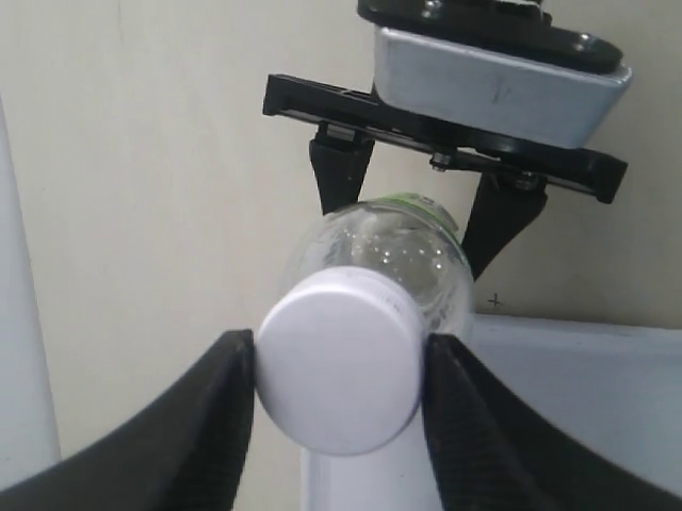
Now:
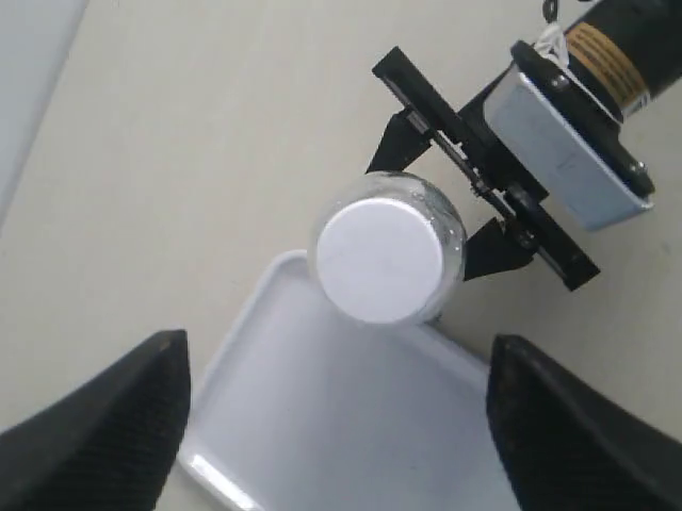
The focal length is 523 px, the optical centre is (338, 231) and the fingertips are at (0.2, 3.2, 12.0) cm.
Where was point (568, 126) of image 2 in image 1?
[472, 50]
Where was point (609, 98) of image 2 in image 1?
out of view
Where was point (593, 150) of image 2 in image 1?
[519, 58]
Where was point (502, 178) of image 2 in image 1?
[455, 137]
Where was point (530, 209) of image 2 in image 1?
[511, 147]
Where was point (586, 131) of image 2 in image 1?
[497, 42]
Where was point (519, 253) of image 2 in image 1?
[527, 201]
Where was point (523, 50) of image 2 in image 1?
[367, 3]
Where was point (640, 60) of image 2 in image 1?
out of view
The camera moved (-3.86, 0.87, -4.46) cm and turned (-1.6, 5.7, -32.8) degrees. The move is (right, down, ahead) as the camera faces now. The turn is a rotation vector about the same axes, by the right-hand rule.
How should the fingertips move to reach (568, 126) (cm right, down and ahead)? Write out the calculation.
Match in image 1: (472, 50)
Lens distortion: small
Corrected for the turn = (472, 50) rotated by (1.6, -5.7, 32.8) degrees = (500, 125)
Disparity in x = 500 − 568 = -68 px
Pixels from centre = 500 − 338 = 162 px
Depth = (focal length × move right − pixels from centre × move ahead) ÷ disparity = (523 × (-3.86) − 162 × (-4.46)) ÷ (-68) = (-2018.78 − (-722.52)) ÷ (-68) = -1296.26 ÷ (-68) = 19.1 cm
Right of the camera = (x − centre x) × depth ÷ focal length = (568 − 338) × 19.1 ÷ 523 = 8.4 cm
Down from the camera = (y − centre y) × depth ÷ focal length = (126 − 231) × 19.1 ÷ 523 = -3.8 cm
From the fingertips = (right, down, depth) − fingertips = (8.4, -3.8, 19.1) − (0.2, 3.2, 12.0) = (8.2, -7.0, 7.1) cm
Would the fingertips close on that exact spot? no
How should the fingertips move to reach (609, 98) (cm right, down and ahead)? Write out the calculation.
Match in image 1: out of view, so can't triangulate
Depth by eye ≈ 24.3 cm
Right of the camera ≈ 12.4 cm
Down from the camera ≈ -6.1 cm
From the fingertips = (right, down, depth) − fingertips = (12.4, -6.1, 24.3) − (0.2, 3.2, 12.0) = (12.2, -9.3, 12.3) cm
Would the fingertips close on that exact spot? no
